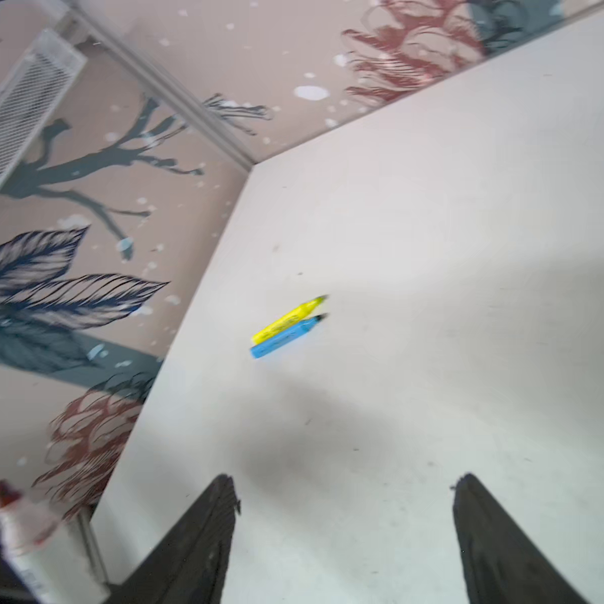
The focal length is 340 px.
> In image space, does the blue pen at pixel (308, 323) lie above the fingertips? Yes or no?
yes
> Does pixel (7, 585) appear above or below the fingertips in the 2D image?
below
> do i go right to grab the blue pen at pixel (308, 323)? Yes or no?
no
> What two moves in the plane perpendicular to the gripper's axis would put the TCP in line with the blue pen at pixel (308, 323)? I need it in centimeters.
left by 4 centimeters, down by 12 centimeters
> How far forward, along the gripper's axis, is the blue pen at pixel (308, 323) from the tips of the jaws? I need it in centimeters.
about 28 centimeters
